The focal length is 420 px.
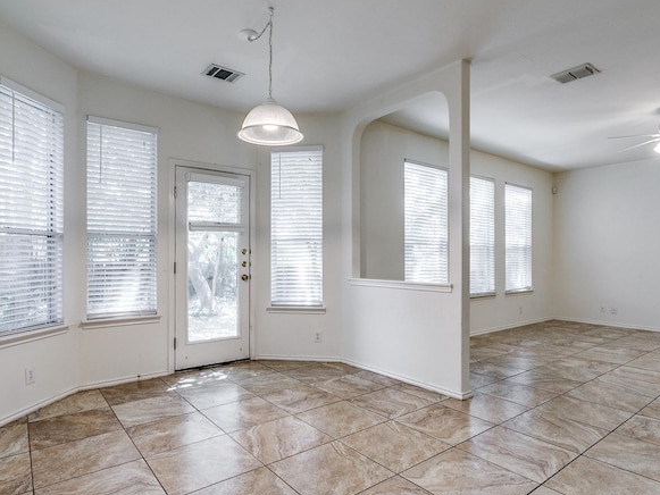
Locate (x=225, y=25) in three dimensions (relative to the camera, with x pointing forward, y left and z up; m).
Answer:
(2.96, 0.75, 1.58)

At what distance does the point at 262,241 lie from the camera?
15.8 ft

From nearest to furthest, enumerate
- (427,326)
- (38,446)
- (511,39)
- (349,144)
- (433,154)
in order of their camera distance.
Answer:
(38,446), (511,39), (427,326), (349,144), (433,154)

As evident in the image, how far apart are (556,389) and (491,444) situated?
4.97 feet

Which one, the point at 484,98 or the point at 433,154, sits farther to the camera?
the point at 433,154

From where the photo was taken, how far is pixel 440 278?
588 centimetres

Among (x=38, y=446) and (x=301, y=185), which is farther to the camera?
(x=301, y=185)

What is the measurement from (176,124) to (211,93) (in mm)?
495

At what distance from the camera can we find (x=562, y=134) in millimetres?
5596

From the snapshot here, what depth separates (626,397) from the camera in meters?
3.64

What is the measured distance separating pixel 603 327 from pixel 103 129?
794 centimetres

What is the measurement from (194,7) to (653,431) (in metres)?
4.27

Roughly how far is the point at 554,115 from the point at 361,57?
2.72 meters

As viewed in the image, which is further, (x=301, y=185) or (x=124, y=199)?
(x=301, y=185)

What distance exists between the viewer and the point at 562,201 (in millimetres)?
7935

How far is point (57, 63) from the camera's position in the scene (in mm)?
3447

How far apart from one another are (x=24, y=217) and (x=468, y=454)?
11.8ft

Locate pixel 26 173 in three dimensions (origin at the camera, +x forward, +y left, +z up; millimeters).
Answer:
(3185, 2334, 573)

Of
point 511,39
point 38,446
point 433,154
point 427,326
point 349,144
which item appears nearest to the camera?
point 38,446

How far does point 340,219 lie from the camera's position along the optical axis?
15.7ft

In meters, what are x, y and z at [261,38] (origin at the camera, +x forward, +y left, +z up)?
(3.12, 0.51, 1.58)

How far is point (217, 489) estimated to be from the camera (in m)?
2.21

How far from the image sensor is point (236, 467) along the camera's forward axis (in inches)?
96.0
